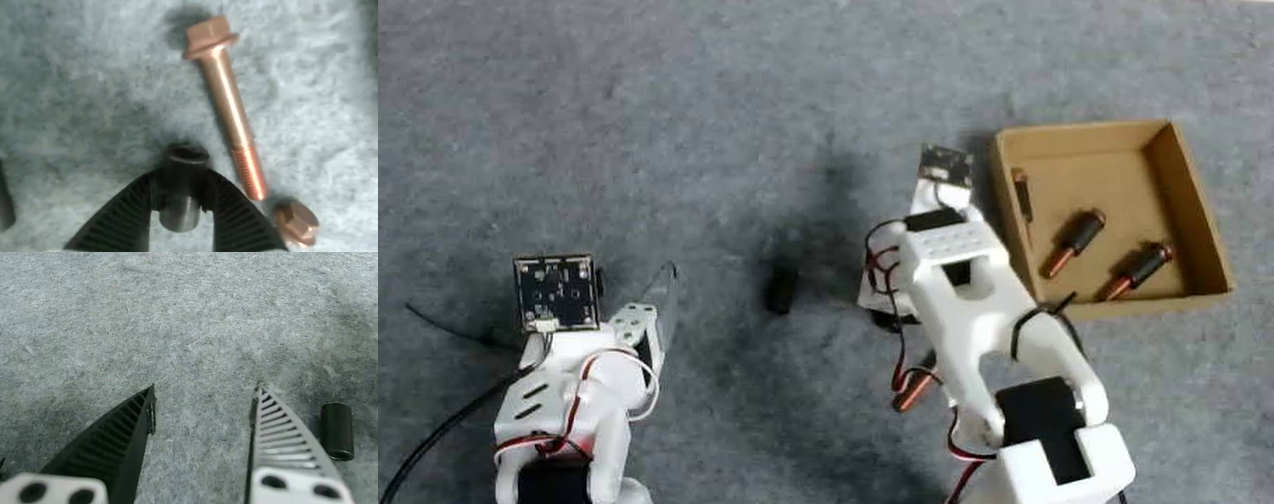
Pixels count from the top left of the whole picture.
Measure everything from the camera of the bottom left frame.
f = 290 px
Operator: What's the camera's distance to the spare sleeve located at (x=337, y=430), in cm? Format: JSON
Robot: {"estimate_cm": 18.2}
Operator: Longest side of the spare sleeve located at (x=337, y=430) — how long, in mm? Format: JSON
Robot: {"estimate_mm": 35}
